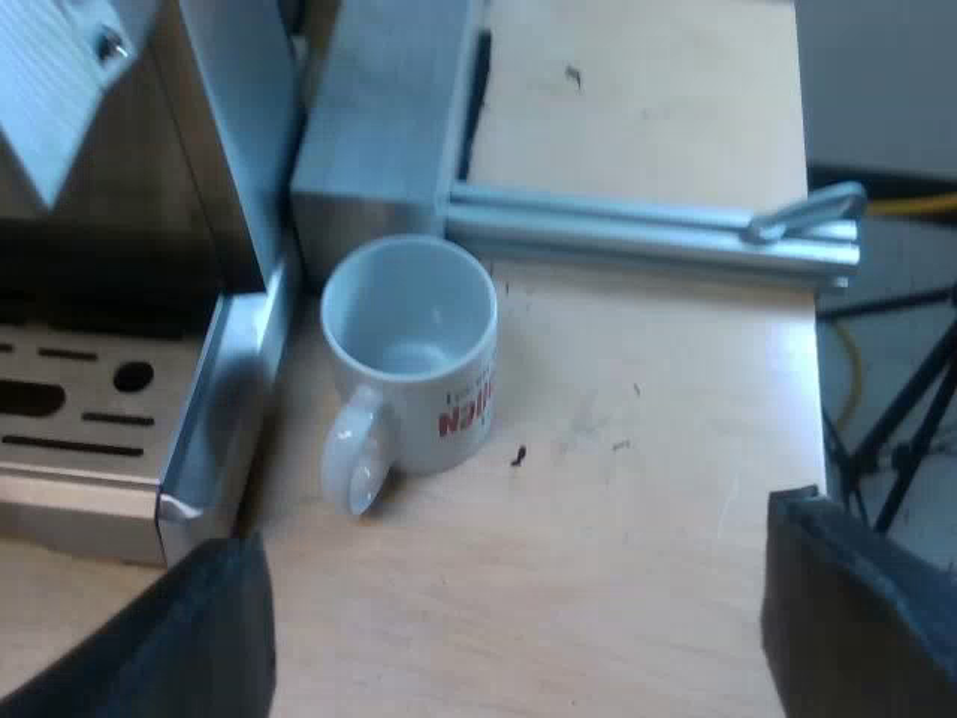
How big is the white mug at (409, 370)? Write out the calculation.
Physical span ≈ 12.1 cm
Edge pixels: (408, 235), (410, 471)
Span in pixels = √((410 − 408)² + (471 − 235)²) = 236 px
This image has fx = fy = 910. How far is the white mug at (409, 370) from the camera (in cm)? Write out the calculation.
Distance from the camera = focal length × physical span / span in pixels = 910 × 12.1 / 236 = 46.7 cm
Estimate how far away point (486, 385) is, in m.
0.45
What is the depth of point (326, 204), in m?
0.48
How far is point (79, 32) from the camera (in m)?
0.27
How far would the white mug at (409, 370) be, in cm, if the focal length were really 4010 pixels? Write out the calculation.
Distance from the camera = focal length × physical span / span in pixels = 4010 × 12.1 / 236 = 205.6 cm
